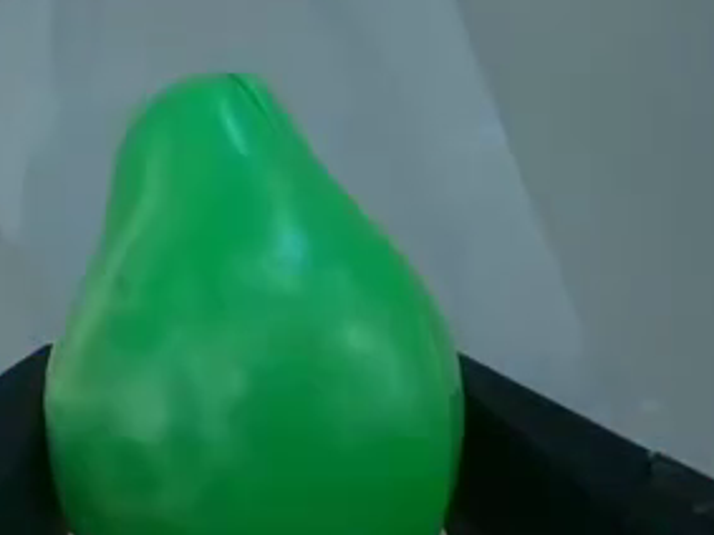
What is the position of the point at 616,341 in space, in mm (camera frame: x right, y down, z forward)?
(63, 19, 221)

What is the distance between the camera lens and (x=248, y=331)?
74mm

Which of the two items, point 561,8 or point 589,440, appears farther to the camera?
point 561,8

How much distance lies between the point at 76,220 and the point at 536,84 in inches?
4.56

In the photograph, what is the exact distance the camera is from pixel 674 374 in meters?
0.23

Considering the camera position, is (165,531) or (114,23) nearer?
(165,531)

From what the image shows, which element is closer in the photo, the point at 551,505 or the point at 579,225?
the point at 551,505

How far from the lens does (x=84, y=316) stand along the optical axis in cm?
8.0

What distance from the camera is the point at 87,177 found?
0.19 m

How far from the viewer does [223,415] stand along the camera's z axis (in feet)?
0.24

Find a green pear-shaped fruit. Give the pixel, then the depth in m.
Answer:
(248, 384), 0.073 m

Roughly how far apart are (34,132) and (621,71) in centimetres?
14.4

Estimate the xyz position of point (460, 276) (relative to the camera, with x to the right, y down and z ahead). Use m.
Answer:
(0.024, 0.002, 0.209)

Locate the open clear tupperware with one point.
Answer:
[591, 92]

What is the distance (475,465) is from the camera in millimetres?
96

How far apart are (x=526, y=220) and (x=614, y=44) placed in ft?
0.16

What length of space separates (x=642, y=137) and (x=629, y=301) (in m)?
0.04

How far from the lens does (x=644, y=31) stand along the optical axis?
0.706 ft

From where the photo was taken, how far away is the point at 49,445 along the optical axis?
78 millimetres
